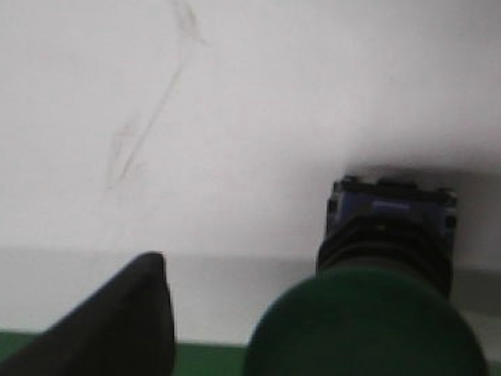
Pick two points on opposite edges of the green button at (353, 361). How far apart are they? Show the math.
Actual span ≈ 3.7 cm
Edges: (245, 361), (483, 361)
Span in the image = 483 − 245 = 238 px
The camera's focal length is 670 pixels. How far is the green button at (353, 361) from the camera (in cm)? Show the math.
Distance from the camera = focal length × actual span ÷ span in the image = 670 × 3.7 ÷ 238 = 10.4 cm
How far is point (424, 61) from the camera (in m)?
0.175
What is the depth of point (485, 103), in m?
0.175
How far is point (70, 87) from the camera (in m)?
0.187
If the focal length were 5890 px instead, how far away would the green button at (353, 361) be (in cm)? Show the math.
Distance from the camera = focal length × actual span ÷ span in the image = 5890 × 3.7 ÷ 238 = 91.6 cm
